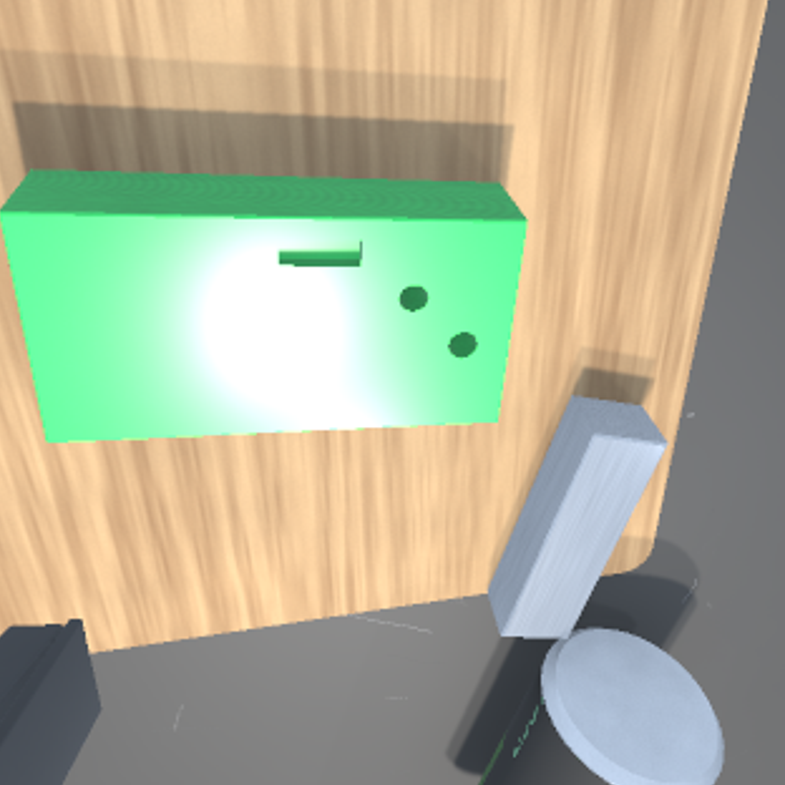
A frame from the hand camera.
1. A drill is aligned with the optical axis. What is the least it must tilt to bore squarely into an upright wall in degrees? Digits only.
55
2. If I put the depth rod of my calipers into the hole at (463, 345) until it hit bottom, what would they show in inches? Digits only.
0.4
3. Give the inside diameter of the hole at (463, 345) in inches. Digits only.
0.3
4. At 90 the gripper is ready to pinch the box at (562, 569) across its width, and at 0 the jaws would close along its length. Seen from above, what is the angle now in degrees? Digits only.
72
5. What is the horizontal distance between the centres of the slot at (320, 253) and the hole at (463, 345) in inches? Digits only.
1.8
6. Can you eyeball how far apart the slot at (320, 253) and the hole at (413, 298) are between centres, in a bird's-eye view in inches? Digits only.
1.0
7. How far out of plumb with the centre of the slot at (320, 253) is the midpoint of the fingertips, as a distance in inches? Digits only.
0.5
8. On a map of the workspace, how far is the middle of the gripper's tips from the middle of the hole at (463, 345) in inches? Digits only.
1.3
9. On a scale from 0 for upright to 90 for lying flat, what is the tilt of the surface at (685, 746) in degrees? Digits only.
0
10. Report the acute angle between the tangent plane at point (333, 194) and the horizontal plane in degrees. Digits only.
90
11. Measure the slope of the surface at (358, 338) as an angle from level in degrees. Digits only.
0
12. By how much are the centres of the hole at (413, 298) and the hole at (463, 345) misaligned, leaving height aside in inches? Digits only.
0.8
